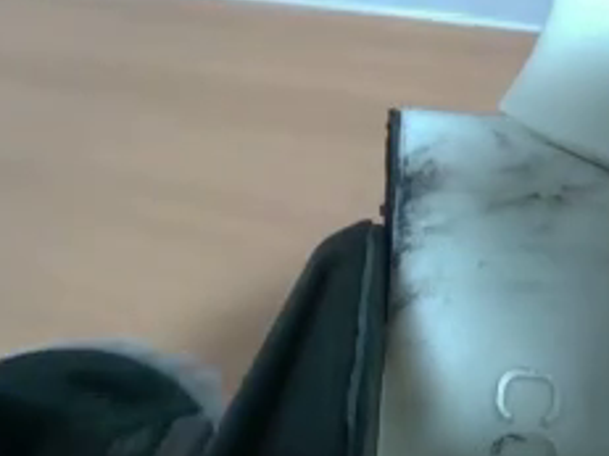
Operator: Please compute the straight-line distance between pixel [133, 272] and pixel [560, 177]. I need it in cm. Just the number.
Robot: 54.9
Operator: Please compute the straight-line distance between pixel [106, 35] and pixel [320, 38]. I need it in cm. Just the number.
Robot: 21.0
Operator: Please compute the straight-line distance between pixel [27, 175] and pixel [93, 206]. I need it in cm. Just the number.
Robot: 8.2
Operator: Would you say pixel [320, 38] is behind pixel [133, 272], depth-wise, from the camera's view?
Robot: Yes
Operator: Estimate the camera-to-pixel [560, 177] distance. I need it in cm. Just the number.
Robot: 12.0
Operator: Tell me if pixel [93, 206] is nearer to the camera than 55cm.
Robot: No
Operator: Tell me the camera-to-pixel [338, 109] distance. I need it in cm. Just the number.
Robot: 70.6
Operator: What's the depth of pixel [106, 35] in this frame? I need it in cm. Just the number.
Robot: 85.7
